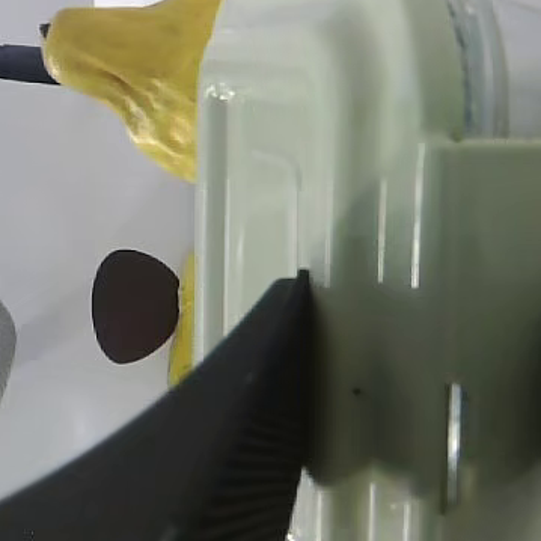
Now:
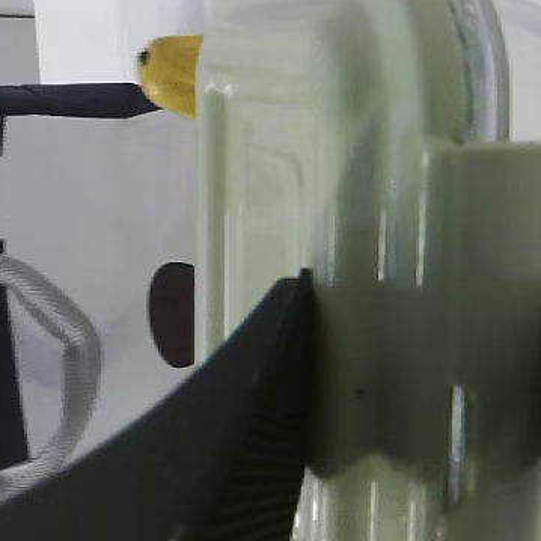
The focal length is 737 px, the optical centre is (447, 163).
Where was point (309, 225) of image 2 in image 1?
moved
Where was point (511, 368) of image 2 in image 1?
moved
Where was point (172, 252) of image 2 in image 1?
[124, 239]
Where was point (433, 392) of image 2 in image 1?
moved
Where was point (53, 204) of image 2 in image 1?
[0, 177]
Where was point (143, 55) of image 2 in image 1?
[50, 28]
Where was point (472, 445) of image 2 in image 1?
moved
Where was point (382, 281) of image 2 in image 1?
moved
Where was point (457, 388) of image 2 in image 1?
moved
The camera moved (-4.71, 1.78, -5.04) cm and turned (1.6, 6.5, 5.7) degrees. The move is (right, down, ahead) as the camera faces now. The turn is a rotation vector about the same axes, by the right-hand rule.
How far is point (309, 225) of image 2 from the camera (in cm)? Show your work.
Match in image 1: it moved, so can't triangulate
Depth by eye ~ 11.6 cm
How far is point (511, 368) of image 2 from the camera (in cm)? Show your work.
Match in image 1: it moved, so can't triangulate
Depth by eye ~ 10.0 cm
